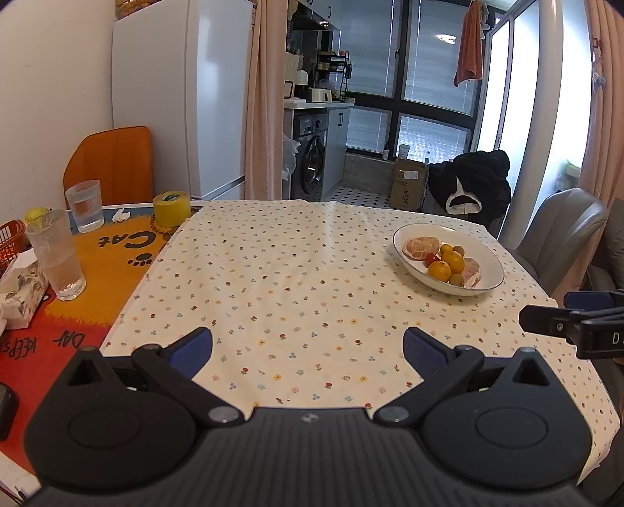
lens-to-pixel (219, 233) distance ... 51.5 cm
foreground pick, the yellow tape roll at (172, 208) vs the orange chair at (111, 166) ... the yellow tape roll
spatial distance the white plate at (488, 256) to the yellow tape roll at (172, 208) ... 61.4 cm
depth margin the white plate at (488, 256) over pixel (372, 338) ... 13.0 cm
more remote of pixel (518, 98) and pixel (413, 98) ... pixel (413, 98)
depth reading for pixel (155, 96) ... 87.1 cm
